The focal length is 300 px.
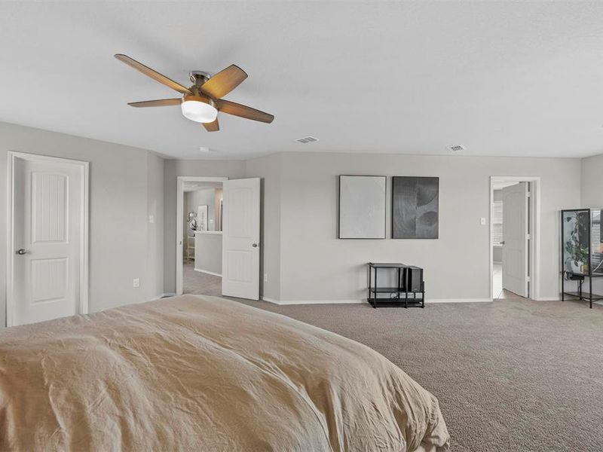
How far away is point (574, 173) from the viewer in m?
5.04

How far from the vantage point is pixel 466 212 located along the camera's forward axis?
4.93 meters

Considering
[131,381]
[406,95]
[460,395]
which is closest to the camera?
[131,381]

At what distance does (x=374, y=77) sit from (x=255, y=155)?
3023 millimetres

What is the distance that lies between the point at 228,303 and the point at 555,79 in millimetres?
2956

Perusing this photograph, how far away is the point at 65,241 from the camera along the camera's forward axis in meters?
3.91

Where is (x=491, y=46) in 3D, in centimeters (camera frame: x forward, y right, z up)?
(187, 119, 113)

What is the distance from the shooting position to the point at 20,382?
1.03 metres

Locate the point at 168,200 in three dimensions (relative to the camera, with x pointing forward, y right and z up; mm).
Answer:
(5250, -2320, 453)

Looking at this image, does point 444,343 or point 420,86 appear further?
point 444,343

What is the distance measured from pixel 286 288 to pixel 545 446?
3.48m

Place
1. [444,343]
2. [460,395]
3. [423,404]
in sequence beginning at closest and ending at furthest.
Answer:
[423,404] < [460,395] < [444,343]

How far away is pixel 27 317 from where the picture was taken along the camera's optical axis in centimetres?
363

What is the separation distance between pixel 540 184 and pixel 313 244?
13.1 feet

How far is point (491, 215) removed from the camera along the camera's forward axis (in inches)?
193

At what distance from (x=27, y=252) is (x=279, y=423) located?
13.7ft

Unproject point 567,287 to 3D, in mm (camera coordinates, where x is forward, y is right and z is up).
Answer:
(5010, 4481, -1036)

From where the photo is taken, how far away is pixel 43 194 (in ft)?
12.2

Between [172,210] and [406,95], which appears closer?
[406,95]

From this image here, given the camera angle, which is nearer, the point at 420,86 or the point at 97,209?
the point at 420,86

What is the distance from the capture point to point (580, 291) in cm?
483

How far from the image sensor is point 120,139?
407 centimetres

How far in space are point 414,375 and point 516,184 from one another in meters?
4.75
